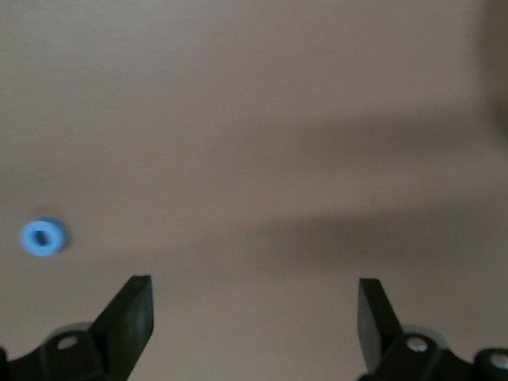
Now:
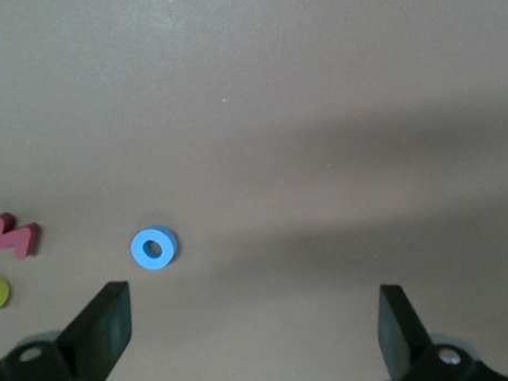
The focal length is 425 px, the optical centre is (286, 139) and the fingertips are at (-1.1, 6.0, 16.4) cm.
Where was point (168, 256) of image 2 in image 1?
[58, 244]
